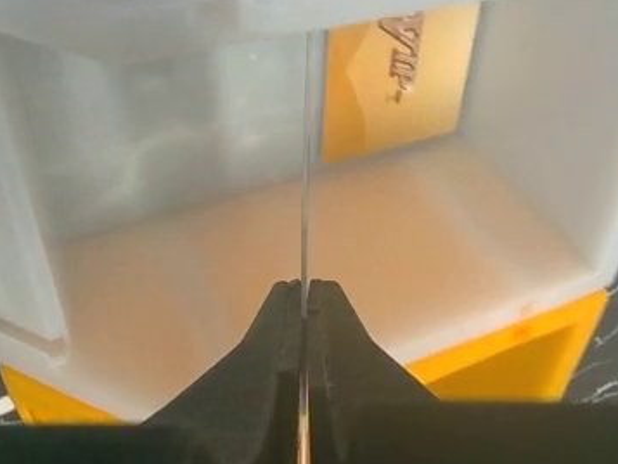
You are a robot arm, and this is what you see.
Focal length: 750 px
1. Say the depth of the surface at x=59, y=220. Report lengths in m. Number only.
0.224
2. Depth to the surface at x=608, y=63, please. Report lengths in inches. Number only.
7.6
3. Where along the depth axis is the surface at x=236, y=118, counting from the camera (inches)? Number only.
8.9
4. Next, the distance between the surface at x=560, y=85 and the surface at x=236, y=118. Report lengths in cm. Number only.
9.5
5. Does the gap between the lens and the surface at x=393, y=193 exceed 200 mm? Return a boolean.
true
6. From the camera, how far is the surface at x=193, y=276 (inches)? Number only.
8.8
